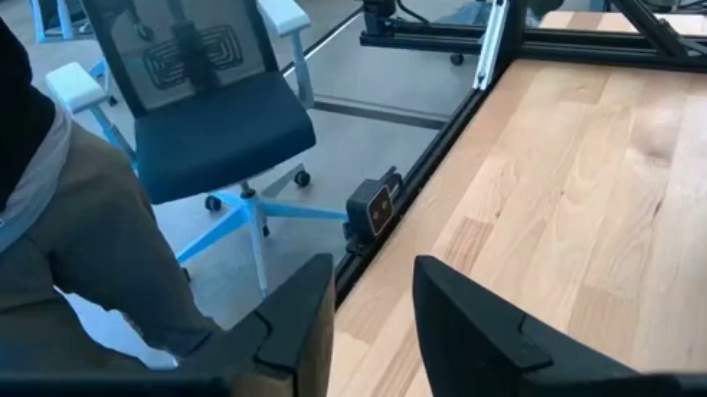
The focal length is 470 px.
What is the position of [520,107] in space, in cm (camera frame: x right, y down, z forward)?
(23.1, -12.7, 65.7)

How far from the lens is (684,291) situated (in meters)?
0.405

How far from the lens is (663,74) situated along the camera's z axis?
25.77 inches

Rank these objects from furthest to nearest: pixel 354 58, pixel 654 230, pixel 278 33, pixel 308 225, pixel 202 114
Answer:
pixel 354 58 → pixel 308 225 → pixel 202 114 → pixel 278 33 → pixel 654 230

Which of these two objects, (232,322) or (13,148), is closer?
(13,148)

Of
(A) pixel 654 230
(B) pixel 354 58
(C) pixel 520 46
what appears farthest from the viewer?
(B) pixel 354 58

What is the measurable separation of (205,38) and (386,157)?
0.892 meters

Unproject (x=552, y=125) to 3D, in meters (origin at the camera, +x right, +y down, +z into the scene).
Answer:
(0.256, -0.094, 0.612)

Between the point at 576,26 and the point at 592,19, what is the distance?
31 millimetres

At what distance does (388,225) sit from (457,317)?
435 millimetres

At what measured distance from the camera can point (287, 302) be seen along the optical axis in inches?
3.07

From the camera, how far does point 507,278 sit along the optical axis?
0.446 meters

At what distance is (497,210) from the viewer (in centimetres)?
51.3

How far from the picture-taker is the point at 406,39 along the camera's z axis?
2.790ft

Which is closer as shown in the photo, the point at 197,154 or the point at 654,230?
the point at 654,230

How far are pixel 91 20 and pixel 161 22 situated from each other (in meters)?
0.190

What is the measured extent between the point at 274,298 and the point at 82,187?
0.714 m

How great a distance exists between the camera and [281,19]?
4.011 feet

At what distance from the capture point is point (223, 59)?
1.501 meters

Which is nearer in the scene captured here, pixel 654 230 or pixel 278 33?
pixel 654 230

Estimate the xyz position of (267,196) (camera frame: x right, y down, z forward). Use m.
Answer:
(-0.323, -0.008, 1.734)

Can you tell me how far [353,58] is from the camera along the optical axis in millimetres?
2833

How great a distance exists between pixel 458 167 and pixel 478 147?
0.154 feet
